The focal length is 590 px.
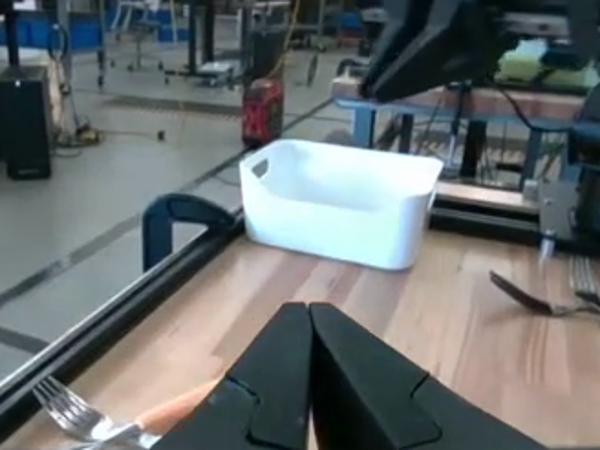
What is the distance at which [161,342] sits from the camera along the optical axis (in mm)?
454

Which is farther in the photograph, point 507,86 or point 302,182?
point 507,86

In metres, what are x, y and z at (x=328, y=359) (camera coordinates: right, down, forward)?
(0.004, 0.019, 0.083)

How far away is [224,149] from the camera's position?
14.293 feet

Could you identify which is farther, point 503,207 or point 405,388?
point 503,207

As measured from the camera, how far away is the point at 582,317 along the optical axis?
1.734ft

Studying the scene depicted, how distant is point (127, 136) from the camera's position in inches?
176.85

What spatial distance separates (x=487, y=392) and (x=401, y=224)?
7.24 inches

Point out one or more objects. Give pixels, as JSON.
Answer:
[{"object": "white bin", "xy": [342, 198]}]

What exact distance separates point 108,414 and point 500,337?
0.310 metres

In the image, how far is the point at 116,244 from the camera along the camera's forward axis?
2.739 meters

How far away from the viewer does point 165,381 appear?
41.2cm

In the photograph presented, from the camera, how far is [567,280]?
59.6cm

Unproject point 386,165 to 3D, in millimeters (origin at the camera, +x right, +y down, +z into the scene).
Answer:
(97, -67, 680)

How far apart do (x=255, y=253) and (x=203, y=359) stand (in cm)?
19.0

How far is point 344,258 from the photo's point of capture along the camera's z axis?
1.959ft

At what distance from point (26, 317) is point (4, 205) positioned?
1226 millimetres

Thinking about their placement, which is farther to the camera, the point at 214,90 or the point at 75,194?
the point at 214,90
